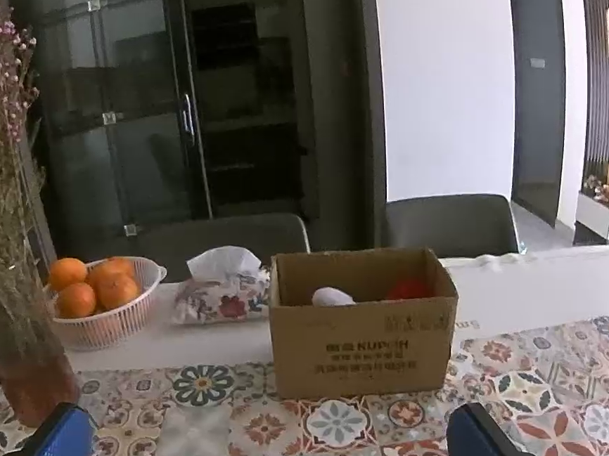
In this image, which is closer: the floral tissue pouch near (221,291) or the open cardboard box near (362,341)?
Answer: open cardboard box
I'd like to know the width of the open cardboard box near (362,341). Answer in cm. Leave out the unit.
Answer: 23
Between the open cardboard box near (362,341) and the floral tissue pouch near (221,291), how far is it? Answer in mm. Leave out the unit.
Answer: 315
